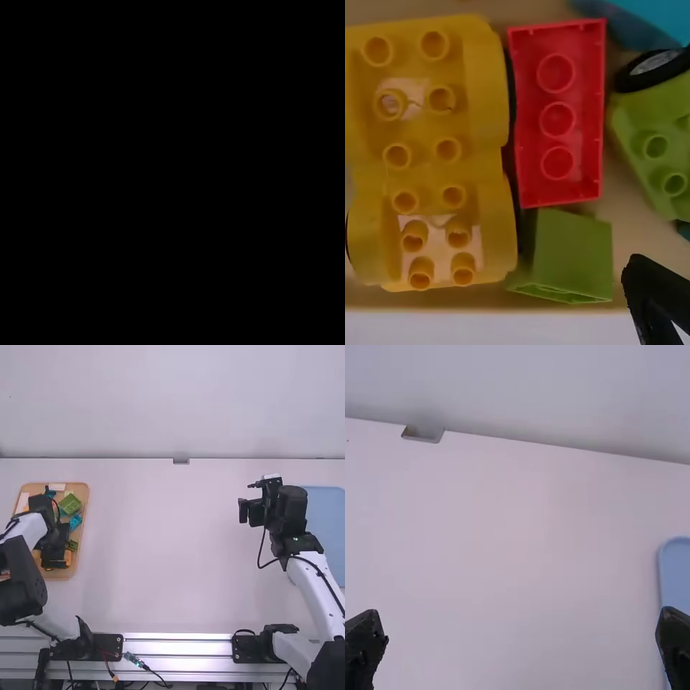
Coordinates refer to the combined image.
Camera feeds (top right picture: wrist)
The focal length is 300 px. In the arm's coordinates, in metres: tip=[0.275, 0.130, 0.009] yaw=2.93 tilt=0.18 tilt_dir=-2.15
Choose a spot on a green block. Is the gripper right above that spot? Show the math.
Green block: pixel (573, 253)
Spot straight below the gripper: (471, 243)
Gap right in the picture ≈ 0.038 m
Gap up in the picture ≈ -0.005 m
Picture right, in the arm's axes = (cos(yaw), sin(yaw)) = (cos(2.93), sin(2.93)) = (-0.978, 0.210)
Picture up, in the arm's axes = (-sin(yaw), cos(yaw)) = (-0.210, -0.978)
Move = gap right × picture right + gap up × picture up = 0.038 × (-0.978, 0.210) + (-0.005) × (-0.210, -0.978) = (-0.036, 0.013) m
Goal = tip + move = (0.275, 0.130) + (-0.036, 0.013) = (0.239, 0.143) m
Length of the move = √((-0.036)² + 0.013²) = 0.038 m
Lined up (within 0.02 m)? 0.038 ≥ 0.02, so no
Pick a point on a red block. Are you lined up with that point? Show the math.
Red block: pixel (535, 139)
Spot straight below the gripper: (471, 243)
Gap right in the picture ≈ 0.024 m
Gap up in the picture ≈ 0.037 m
Picture right, in the arm's axes = (cos(yaw), sin(yaw)) = (cos(2.93), sin(2.93)) = (-0.978, 0.210)
Picture up, in the arm's axes = (-sin(yaw), cos(yaw)) = (-0.210, -0.978)
Move = gap right × picture right + gap up × picture up = 0.024 × (-0.978, 0.210) + 0.037 × (-0.210, -0.978) = (-0.031, -0.031) m
Goal = tip + move = (0.275, 0.130) + (-0.031, -0.031) = (0.244, 0.099) m
Length of the move = √((-0.031)² + (-0.031)²) = 0.044 m
Lined up (within 0.02 m)? 0.044 ≥ 0.02, so no
